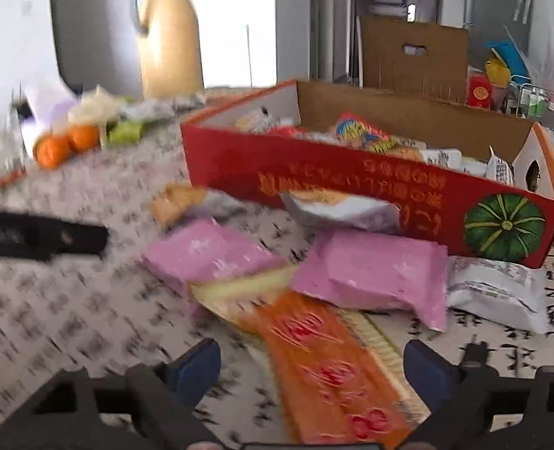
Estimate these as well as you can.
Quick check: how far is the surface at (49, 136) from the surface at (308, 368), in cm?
Looks like 52.0 centimetres.
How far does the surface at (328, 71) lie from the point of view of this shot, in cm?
Roughly 383.9 centimetres from the viewpoint.
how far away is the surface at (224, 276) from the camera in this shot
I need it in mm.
About 224 millimetres.
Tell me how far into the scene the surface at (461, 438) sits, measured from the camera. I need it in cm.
Close to 5.4 centimetres.
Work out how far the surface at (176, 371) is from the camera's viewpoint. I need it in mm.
101 millimetres, roughly.
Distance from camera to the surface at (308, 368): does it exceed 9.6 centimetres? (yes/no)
yes
